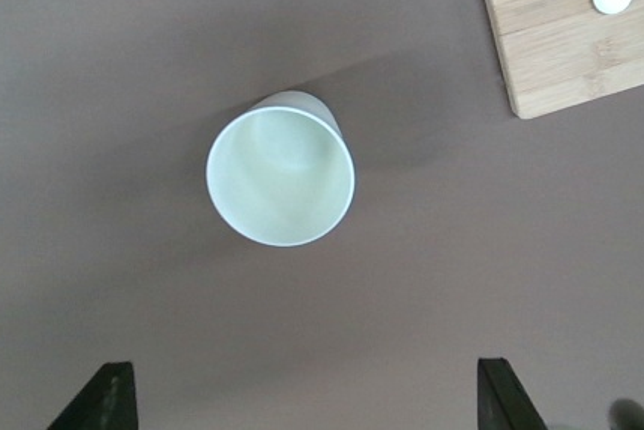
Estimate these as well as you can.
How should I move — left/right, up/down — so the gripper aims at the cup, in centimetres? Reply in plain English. Aiming the tool tip at the cup without moving forward requires 3.0 cm to the left and 3.2 cm up.
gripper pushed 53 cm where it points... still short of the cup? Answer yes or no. No.
